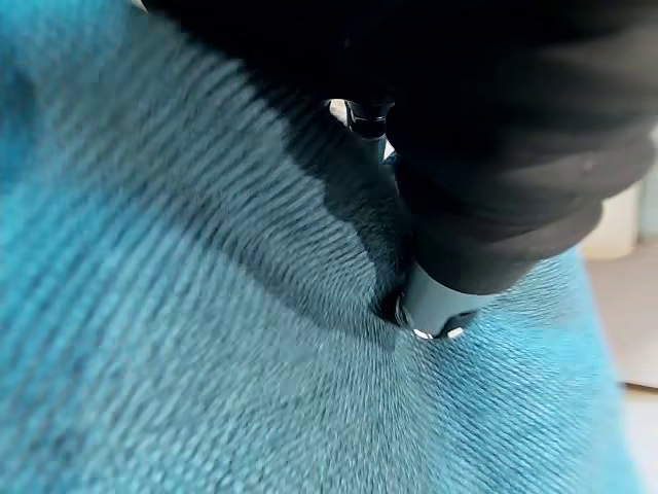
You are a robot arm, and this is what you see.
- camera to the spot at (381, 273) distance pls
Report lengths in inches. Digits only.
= 3.4
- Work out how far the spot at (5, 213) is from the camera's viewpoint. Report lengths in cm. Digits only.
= 5.0
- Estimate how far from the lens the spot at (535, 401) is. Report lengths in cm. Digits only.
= 10.7
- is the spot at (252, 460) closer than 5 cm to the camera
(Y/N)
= N
